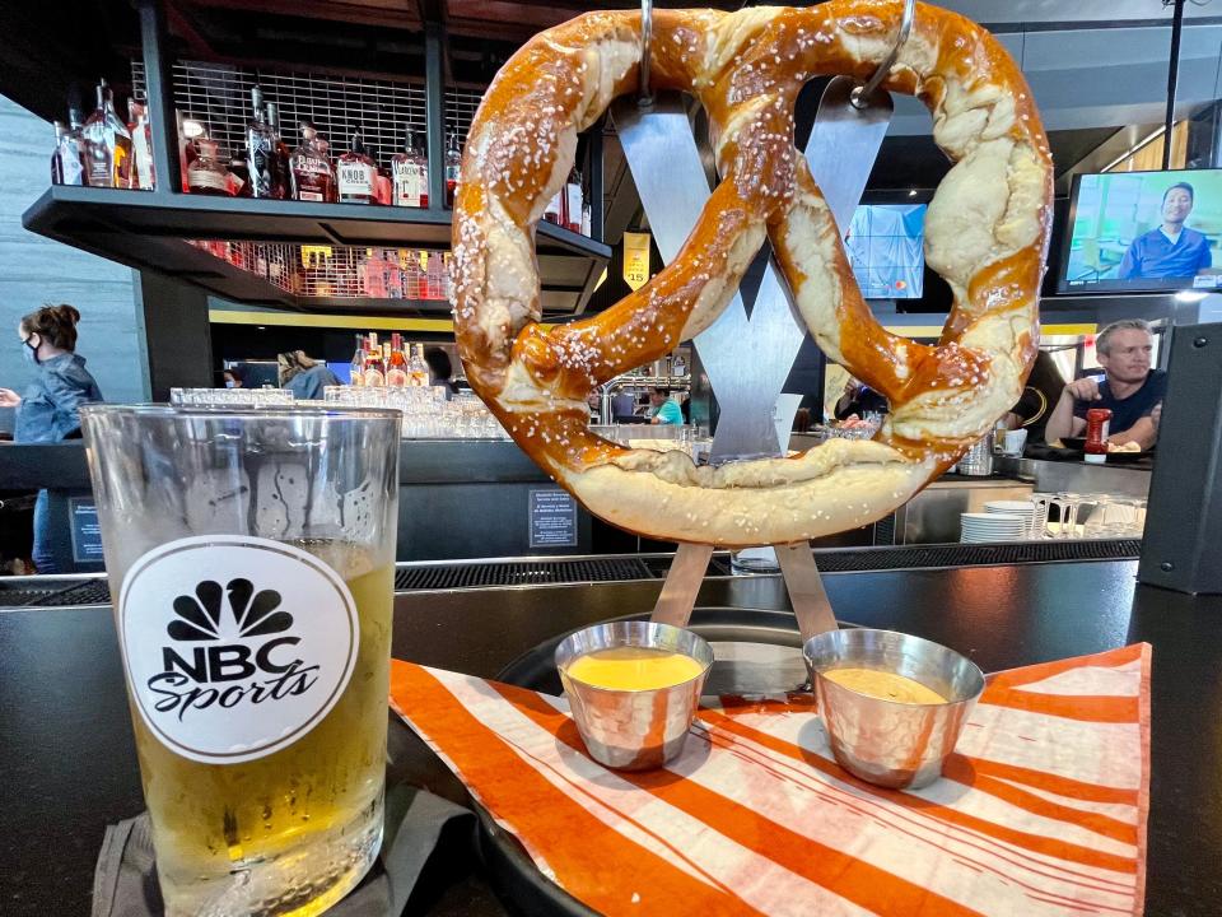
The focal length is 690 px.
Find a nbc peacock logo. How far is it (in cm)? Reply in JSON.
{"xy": [234, 645], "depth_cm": 18.7}
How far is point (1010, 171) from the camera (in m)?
0.279
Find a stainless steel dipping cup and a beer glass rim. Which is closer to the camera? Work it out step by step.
Stainless steel dipping cup: pixel (891, 722), depth ≈ 23.8 cm
Beer glass rim: pixel (241, 410), depth ≈ 19.3 cm
Depths: 19.3 < 23.8
Answer: beer glass rim
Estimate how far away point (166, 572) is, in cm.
18.5
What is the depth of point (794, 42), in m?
0.277
